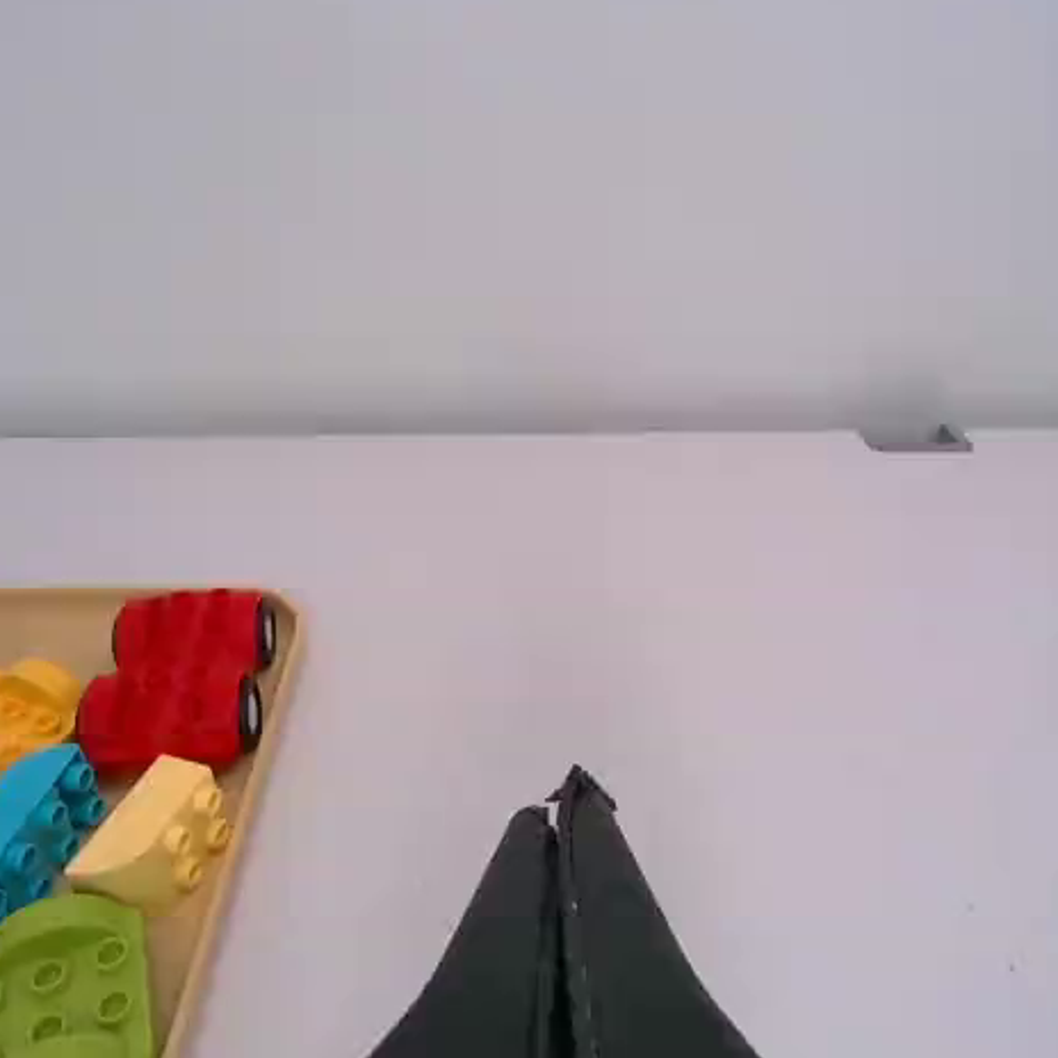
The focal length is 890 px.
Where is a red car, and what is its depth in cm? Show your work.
Position in the image: (183, 696)
Endpoints: (92, 682), (256, 682)
Apparent size = 256 - 92 = 164 px
Actual size ≈ 5.9 cm
Distance = focal length · actual size / apparent size = 890 · 5.9 / 164 = 32.0 cm
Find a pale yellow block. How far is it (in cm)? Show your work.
Position in the image: (153, 844)
Endpoints: (118, 808), (202, 878)
Apparent size = √((202 - 118)² + (878 - 808)²) = 109 px
Actual size ≈ 3.6 cm
Distance = focal length · actual size / apparent size = 890 · 3.6 / 109 = 29.4 cm
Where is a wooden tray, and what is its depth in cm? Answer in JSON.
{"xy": [58, 623], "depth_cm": 40.1}
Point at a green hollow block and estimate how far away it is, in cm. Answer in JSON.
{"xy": [58, 993], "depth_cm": 24.0}
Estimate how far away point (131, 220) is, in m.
0.517
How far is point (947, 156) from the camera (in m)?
0.515
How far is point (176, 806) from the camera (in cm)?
28.2
